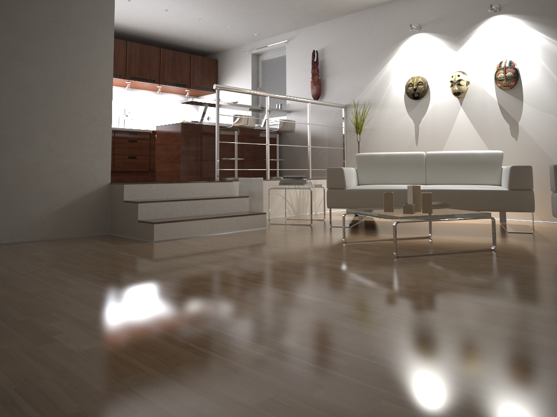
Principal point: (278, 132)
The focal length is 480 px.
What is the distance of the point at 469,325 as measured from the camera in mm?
1635

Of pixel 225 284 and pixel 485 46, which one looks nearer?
pixel 225 284

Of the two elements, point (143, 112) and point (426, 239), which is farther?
point (143, 112)

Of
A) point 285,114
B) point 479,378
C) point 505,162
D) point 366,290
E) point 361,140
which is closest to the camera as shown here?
point 479,378

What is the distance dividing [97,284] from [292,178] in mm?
2907

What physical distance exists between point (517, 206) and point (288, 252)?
2099mm

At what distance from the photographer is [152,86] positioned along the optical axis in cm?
820

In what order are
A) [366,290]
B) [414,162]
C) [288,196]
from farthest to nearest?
[288,196]
[414,162]
[366,290]

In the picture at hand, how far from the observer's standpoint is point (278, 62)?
805 centimetres

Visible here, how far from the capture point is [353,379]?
121 centimetres

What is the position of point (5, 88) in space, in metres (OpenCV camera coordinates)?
(-2.12, -0.34, 3.70)

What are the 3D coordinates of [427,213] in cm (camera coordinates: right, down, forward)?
(100, 54, 317)

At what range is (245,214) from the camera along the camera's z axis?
4.39m

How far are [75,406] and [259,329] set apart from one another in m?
0.66

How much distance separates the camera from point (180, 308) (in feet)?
6.10

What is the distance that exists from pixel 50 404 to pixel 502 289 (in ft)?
6.08

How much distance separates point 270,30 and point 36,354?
21.7 feet

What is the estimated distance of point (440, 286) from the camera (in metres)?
2.19

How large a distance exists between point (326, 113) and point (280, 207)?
6.22ft

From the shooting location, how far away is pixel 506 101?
17.2 ft

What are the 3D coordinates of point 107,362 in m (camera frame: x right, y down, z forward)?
(-0.48, 0.65, 1.33)

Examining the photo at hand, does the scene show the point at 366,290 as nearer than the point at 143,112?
Yes

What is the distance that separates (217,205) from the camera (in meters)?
4.46
